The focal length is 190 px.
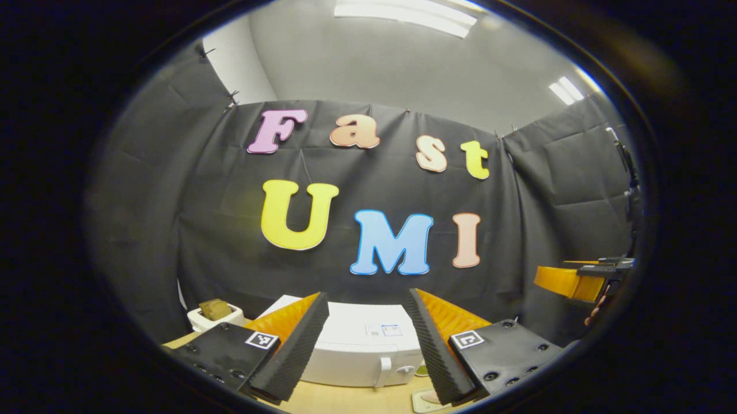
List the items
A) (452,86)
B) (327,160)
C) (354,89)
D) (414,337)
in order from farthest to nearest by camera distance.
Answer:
(354,89), (452,86), (327,160), (414,337)

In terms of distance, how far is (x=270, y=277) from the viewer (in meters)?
0.637

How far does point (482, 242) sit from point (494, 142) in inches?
33.66

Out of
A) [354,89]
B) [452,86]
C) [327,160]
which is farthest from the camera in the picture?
[354,89]

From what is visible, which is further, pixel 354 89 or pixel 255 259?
pixel 354 89

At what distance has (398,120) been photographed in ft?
3.149

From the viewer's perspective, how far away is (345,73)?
1637 mm

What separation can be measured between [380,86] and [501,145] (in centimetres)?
168.0

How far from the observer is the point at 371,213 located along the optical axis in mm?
784

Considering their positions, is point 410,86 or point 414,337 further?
point 410,86

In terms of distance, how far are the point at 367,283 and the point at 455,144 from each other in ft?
3.340

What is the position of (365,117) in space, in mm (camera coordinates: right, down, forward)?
(-19, -613, 932)

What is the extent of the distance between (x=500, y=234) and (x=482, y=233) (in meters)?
0.114

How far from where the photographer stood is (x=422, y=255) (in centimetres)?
75.9

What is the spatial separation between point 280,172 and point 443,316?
0.863 meters

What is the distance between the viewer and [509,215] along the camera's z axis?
814 mm

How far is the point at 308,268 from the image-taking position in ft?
2.256

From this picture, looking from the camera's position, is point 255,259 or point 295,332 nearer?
point 295,332

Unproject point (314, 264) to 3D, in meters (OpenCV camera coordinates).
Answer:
(-0.219, 0.247, 0.696)

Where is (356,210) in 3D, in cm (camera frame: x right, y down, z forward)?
(-5.1, -0.3, 78.3)

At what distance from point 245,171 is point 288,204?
31.1 centimetres

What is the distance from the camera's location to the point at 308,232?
2.361 ft

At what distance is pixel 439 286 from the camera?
0.735 m
